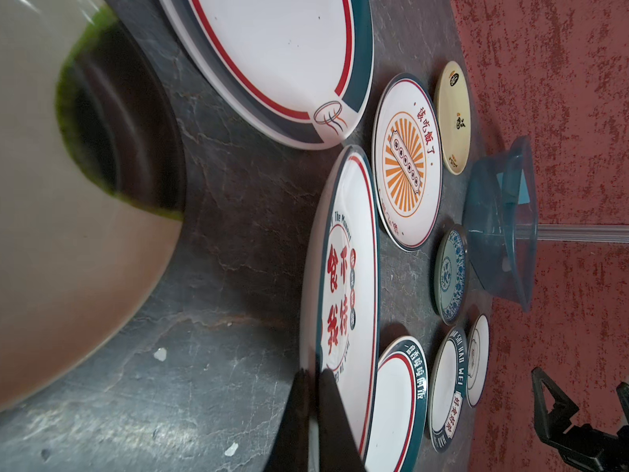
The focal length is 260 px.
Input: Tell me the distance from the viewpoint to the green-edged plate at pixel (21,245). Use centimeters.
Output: 9.6 cm.
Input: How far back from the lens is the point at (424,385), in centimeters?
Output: 35.7 cm.
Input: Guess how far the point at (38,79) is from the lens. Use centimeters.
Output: 9.3 cm.
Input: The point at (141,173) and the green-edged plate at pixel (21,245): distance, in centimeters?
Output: 4.7 cm.
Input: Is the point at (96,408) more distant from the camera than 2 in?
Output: Yes.
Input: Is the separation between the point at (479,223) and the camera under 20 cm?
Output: No.
